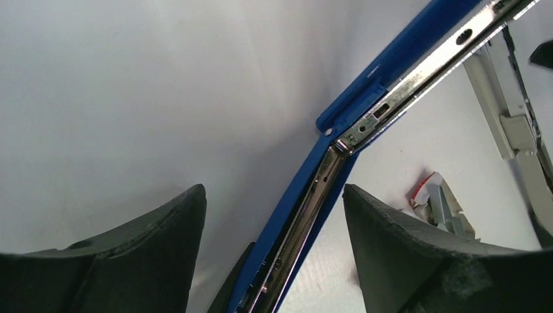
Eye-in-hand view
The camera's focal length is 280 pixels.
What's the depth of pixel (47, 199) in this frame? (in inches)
approximately 4.9 in

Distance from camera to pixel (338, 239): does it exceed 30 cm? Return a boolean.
false

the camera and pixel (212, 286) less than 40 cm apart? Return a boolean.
true

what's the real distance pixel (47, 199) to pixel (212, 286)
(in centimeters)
approximately 9.0 cm

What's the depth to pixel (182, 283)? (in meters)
approximately 0.113 m

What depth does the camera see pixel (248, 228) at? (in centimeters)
approximately 16.7 cm

